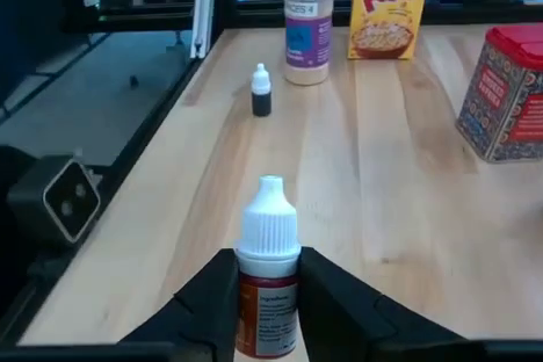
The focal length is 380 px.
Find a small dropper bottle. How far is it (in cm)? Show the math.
Position in the image: (261, 82)
Edges: (261, 64), (261, 116)
Size in pixels = 116 − 64 = 52 px
Physical size ≈ 4.7 cm
Depth = focal length × physical size ÷ size in pixels = 380 × 4.7 ÷ 52 = 34.3 cm
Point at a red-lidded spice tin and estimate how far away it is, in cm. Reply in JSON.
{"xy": [535, 63], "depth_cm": 23.6}
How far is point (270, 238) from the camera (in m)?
0.096
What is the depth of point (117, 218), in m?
0.276
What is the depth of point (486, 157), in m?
0.286
